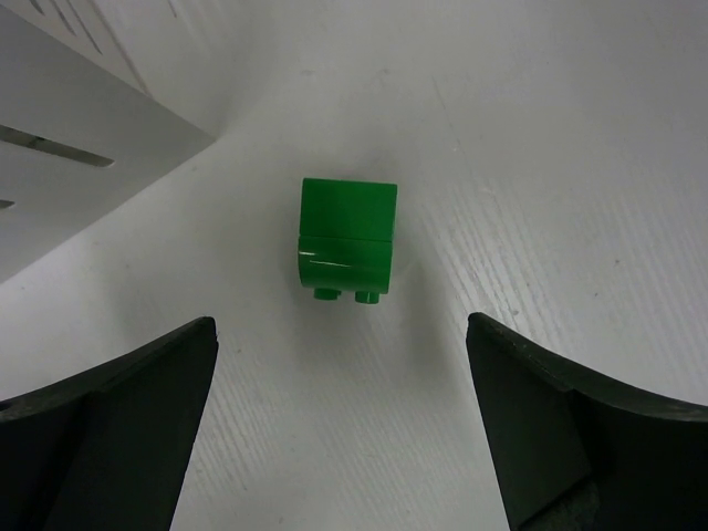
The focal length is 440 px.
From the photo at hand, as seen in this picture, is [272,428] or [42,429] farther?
[272,428]

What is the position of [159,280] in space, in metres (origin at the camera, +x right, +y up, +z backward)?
(-0.090, -0.005, -0.199)

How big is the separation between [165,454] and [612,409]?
0.100 m

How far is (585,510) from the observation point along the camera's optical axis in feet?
0.241

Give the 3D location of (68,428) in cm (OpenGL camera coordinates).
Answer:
(-4.9, -2.7, -7.3)

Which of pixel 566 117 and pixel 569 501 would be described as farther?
pixel 566 117

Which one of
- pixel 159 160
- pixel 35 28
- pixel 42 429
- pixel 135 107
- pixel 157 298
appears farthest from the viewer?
pixel 157 298

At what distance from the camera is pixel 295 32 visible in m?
0.190

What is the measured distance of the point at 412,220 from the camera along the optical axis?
0.191 m

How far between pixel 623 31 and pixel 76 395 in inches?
9.05

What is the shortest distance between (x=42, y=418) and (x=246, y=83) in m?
0.163

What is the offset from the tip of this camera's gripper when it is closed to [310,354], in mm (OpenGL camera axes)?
(-15, -19, -47)

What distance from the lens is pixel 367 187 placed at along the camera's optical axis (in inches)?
5.72

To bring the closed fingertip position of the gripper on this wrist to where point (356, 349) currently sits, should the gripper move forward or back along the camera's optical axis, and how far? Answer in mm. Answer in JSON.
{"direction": "forward", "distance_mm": 46}

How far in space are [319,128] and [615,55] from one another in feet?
0.425

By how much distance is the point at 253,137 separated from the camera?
19.3 centimetres

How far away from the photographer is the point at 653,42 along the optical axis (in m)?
0.182

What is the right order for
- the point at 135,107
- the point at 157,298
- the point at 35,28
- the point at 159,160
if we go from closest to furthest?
the point at 35,28 → the point at 135,107 → the point at 159,160 → the point at 157,298

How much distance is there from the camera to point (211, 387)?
20.0 cm

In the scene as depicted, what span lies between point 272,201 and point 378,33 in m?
0.086

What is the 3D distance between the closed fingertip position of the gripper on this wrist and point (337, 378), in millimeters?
56

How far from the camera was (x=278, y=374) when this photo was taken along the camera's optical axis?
0.649ft

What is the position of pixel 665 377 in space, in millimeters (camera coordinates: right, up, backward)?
(134, -47, -188)

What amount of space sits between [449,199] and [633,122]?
84mm

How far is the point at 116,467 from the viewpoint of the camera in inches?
3.42

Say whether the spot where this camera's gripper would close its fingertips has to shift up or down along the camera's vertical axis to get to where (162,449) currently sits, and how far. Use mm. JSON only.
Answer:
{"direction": "down", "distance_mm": 25}
